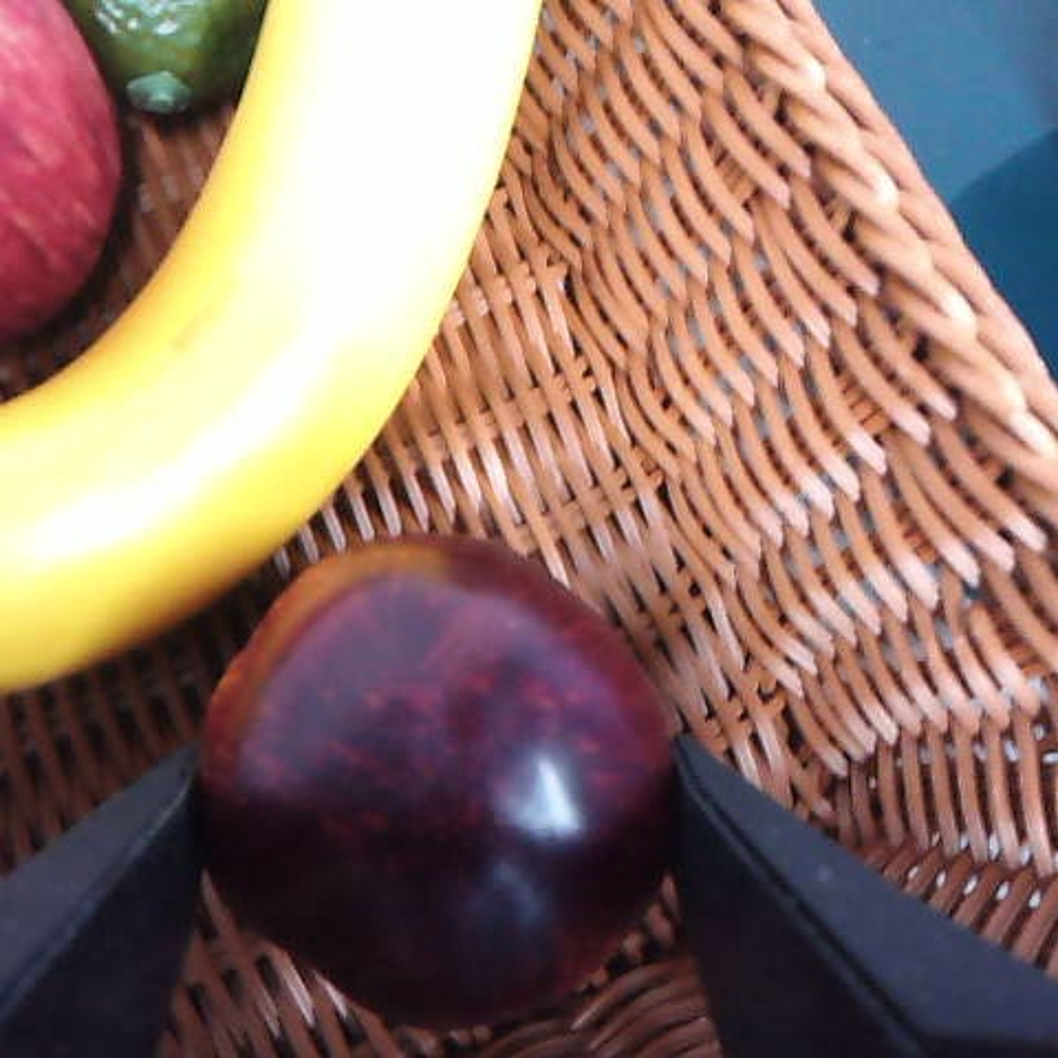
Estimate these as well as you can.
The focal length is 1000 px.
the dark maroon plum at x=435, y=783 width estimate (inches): 2.1
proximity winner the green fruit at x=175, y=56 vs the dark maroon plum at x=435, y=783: dark maroon plum
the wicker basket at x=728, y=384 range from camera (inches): 6.5
